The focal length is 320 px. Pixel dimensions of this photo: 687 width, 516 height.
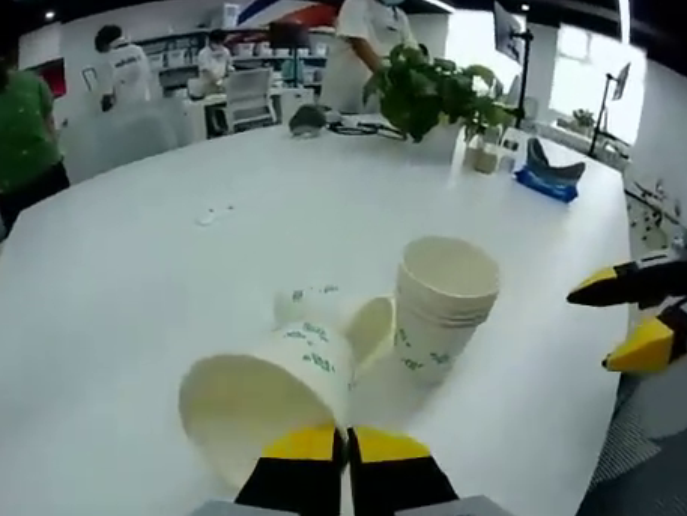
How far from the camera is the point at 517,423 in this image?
0.214 m

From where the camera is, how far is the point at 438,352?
222 mm

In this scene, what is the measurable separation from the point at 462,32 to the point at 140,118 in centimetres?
478.4

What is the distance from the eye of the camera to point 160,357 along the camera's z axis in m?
0.261

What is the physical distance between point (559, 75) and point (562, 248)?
4276mm

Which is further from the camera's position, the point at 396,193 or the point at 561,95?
the point at 561,95

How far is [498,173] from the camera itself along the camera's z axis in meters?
0.748

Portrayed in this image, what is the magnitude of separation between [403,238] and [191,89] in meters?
3.669

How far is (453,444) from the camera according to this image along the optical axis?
204mm

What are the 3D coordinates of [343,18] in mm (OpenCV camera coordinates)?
(0, -1096, 1149)

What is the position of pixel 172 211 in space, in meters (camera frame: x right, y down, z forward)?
(-0.309, -0.088, 0.511)

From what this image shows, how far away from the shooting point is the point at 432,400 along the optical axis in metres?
0.239

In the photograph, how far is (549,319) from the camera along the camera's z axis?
1.040 feet

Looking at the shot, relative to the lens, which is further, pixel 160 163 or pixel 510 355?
pixel 160 163

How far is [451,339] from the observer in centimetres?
21.1

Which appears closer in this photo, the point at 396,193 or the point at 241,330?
the point at 241,330

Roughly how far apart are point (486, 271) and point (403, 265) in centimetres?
6.7
